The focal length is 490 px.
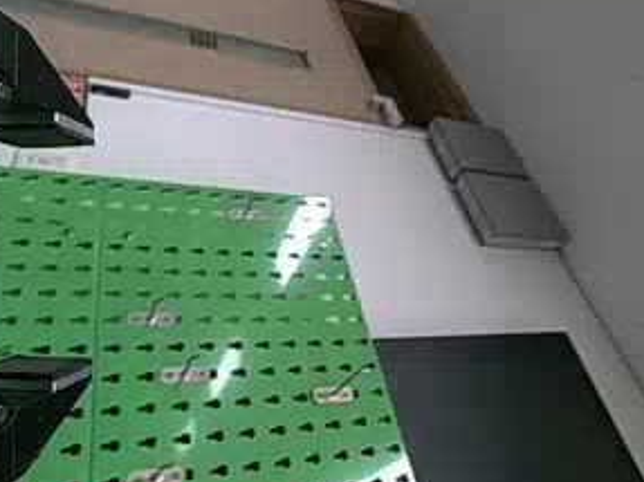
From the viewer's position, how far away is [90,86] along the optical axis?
1189 millimetres

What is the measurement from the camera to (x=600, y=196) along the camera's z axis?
1.45 m

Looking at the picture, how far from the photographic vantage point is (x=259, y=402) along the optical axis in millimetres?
770

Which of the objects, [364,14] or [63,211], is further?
[364,14]

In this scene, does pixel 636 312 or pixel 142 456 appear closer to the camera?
pixel 142 456

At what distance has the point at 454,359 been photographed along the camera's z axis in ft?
3.45

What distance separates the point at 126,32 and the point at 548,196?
1409 millimetres

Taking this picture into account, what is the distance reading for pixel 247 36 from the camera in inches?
65.12

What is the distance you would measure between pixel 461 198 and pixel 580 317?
483 mm

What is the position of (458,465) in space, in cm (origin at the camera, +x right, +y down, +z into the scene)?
(25.4, 41.8, 90.3)

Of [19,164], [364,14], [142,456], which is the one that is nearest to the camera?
[142,456]

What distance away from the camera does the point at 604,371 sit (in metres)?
1.30

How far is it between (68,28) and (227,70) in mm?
454

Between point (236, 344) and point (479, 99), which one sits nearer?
point (236, 344)

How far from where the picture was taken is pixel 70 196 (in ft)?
2.88

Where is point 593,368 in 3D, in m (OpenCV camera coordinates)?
(0.707, 0.335, 1.286)

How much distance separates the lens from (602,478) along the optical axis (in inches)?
39.74

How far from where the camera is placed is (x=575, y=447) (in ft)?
3.39

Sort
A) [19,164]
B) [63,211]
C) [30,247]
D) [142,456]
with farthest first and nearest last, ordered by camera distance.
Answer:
[19,164], [63,211], [30,247], [142,456]

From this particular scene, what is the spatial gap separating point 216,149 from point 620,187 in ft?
3.69

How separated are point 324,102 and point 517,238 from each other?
731 millimetres

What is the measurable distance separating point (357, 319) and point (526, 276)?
701 millimetres

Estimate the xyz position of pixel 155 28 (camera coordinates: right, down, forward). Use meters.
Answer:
(-0.517, -0.662, 1.485)
